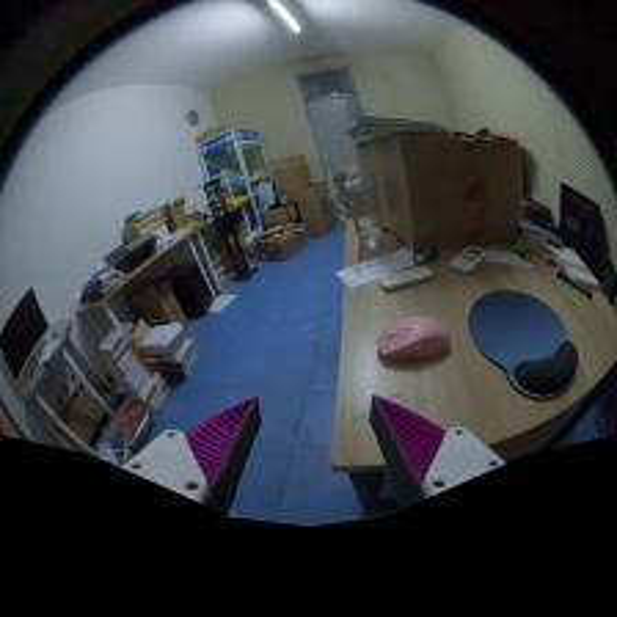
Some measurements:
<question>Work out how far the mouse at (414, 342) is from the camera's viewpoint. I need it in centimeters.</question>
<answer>In camera coordinates, the mouse at (414, 342) has a depth of 29.6 cm.</answer>
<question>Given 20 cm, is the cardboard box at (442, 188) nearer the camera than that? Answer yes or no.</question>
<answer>no</answer>
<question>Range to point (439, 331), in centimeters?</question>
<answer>The camera is separated from point (439, 331) by 29.5 cm.</answer>
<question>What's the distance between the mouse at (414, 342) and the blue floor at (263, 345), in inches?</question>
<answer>The vector from the mouse at (414, 342) to the blue floor at (263, 345) has a length of 53.8 in.</answer>
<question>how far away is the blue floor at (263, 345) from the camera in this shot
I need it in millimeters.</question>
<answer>In camera coordinates, the blue floor at (263, 345) has a depth of 1573 mm.</answer>
